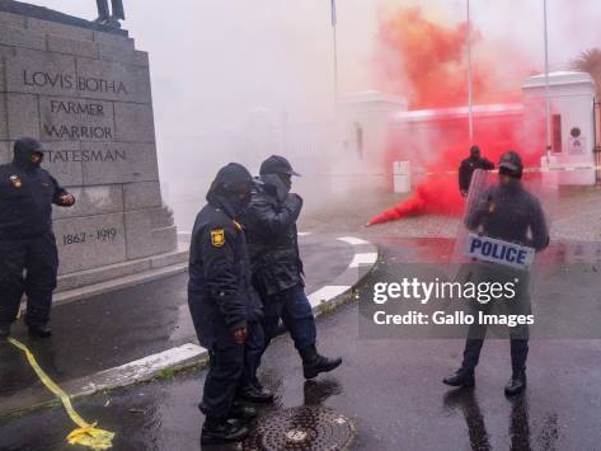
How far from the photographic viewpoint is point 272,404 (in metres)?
3.88

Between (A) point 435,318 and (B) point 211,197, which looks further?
(A) point 435,318

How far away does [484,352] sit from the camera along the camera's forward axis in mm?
4724

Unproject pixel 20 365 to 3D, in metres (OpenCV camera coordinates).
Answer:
(-2.13, 1.07, 4.63)

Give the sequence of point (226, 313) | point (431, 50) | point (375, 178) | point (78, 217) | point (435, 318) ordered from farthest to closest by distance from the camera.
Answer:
point (431, 50), point (375, 178), point (78, 217), point (435, 318), point (226, 313)

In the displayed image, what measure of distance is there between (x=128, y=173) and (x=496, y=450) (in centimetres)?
606

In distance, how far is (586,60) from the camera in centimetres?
3096

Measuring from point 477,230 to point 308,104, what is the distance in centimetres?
2228

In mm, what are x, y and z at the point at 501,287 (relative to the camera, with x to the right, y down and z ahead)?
(1315, 408, 4039)

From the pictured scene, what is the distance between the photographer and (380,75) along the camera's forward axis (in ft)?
88.9

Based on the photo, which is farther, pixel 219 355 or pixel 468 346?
pixel 468 346

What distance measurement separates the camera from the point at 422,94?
85.1 feet

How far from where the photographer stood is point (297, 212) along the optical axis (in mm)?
4055

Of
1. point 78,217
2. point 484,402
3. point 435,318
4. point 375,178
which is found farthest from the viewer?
point 375,178

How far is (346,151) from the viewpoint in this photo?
776 inches

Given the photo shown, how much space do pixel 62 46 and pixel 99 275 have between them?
272 cm

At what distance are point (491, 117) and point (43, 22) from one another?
1370 cm

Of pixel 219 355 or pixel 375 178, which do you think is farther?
pixel 375 178

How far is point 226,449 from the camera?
10.8ft

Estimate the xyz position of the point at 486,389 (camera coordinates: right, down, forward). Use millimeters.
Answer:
(1206, 1066, 4007)

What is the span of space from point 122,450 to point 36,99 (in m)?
4.80

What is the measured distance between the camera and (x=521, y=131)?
16.9m

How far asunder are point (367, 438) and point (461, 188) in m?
8.15
